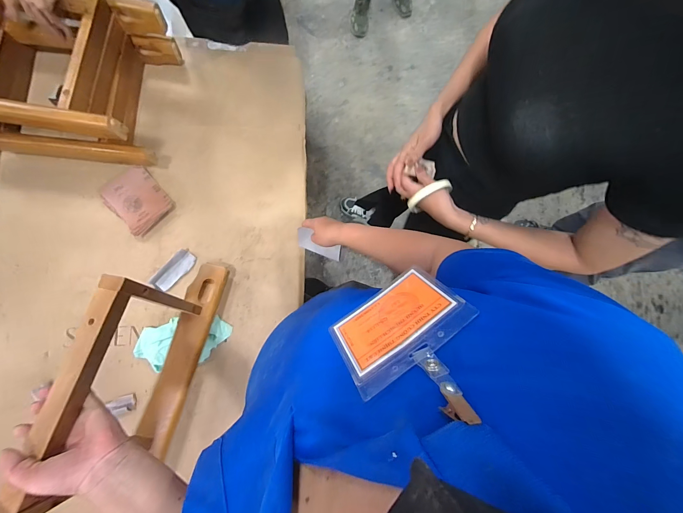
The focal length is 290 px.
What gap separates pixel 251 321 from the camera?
0.765 metres

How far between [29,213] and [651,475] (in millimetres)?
1112

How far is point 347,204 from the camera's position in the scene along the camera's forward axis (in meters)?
1.443

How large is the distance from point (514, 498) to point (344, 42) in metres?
1.940

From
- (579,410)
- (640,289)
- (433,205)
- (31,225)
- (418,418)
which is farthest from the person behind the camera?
(640,289)

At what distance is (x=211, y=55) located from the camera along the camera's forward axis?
0.837 metres

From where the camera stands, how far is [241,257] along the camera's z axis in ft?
2.554

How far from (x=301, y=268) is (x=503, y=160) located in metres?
0.530

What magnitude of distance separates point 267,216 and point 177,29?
1.194m

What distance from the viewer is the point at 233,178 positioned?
79.5 centimetres

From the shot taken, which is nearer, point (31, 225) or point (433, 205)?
point (433, 205)

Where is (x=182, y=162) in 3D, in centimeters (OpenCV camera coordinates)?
(-42.3, -24.9, 78.3)

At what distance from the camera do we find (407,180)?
0.556 meters

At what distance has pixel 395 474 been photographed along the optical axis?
0.539ft

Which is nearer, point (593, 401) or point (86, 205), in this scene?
point (593, 401)

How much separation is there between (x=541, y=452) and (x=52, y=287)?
1004mm

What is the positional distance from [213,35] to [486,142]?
2.726 ft

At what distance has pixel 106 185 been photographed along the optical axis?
74.2 centimetres

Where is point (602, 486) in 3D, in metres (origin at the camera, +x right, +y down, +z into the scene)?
(0.115, 0.102, 0.130)

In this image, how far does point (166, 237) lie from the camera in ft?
2.498

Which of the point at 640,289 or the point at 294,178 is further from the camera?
the point at 640,289

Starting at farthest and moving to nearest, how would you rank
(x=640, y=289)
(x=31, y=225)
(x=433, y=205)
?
(x=640, y=289) → (x=31, y=225) → (x=433, y=205)

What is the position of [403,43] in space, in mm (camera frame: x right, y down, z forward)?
(346, -1194, 1653)
